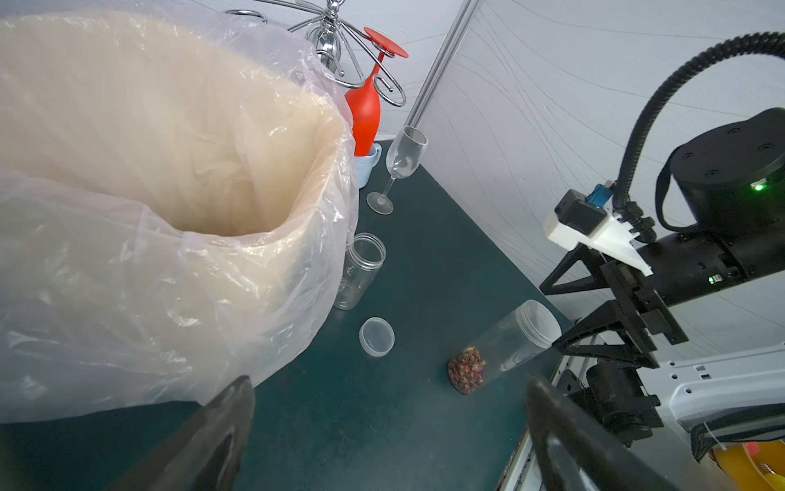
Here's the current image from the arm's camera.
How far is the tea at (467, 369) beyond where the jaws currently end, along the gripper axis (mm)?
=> roughly 224 millimetres
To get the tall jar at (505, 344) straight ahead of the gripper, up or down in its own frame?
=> down
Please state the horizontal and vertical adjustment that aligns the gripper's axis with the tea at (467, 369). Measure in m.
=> right 0.119 metres; down 0.266 metres
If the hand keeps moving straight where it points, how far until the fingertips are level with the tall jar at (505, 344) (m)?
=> roughly 0.203 metres
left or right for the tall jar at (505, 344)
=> right
